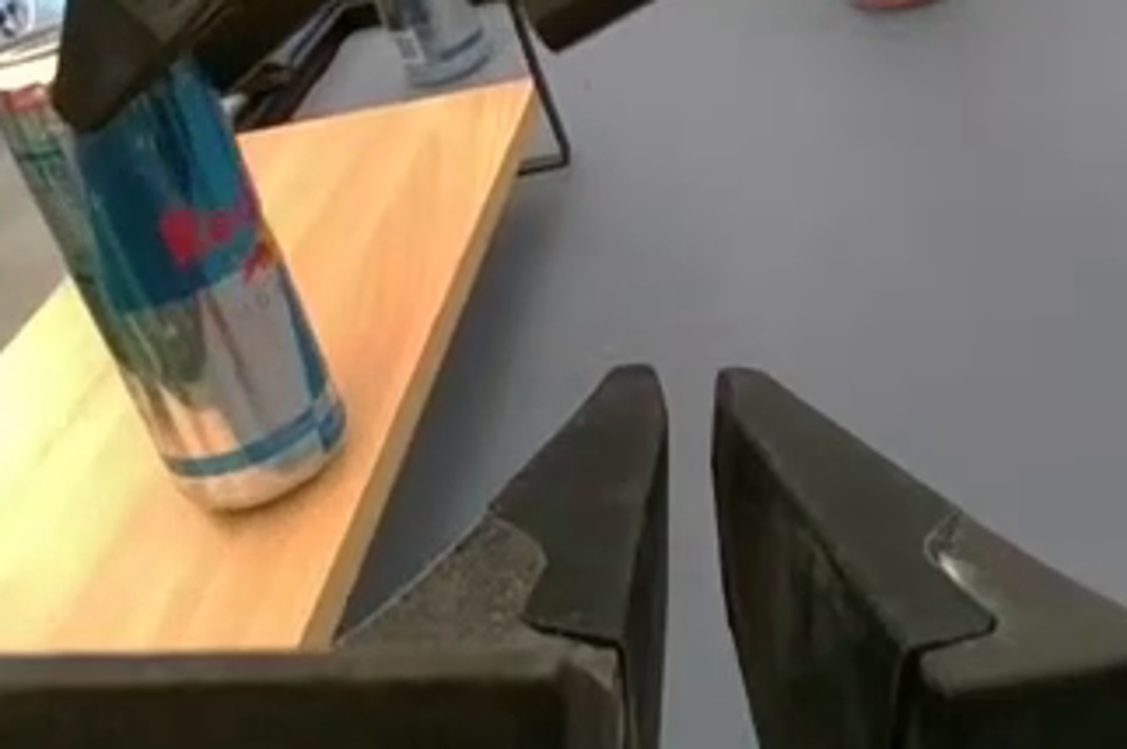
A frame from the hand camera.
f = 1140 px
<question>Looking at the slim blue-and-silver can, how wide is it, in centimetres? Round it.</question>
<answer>5 cm</answer>
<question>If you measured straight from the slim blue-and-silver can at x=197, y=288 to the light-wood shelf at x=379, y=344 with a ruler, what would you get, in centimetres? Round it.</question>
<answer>9 cm</answer>
